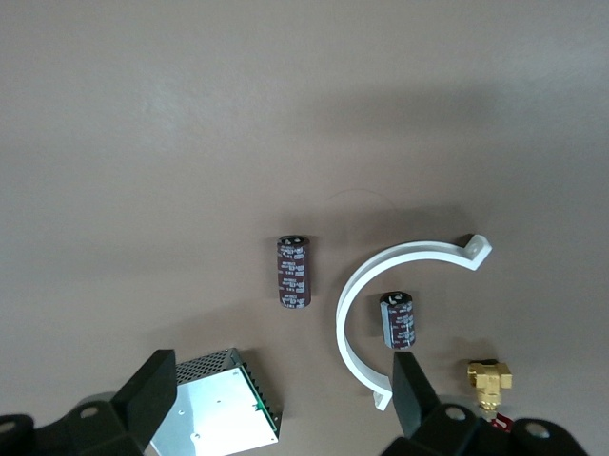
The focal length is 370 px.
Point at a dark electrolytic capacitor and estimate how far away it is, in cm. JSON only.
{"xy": [292, 247], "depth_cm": 31.7}
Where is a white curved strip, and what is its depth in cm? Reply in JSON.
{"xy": [470, 256], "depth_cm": 32.3}
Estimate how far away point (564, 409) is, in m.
0.391
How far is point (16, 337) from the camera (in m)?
0.391
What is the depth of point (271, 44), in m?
0.293
